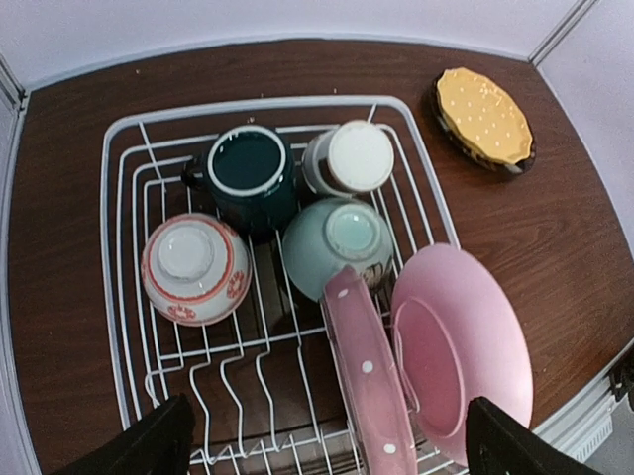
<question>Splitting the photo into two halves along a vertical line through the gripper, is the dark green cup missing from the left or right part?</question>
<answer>right</answer>
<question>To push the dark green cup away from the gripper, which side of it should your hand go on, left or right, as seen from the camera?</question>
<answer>right</answer>
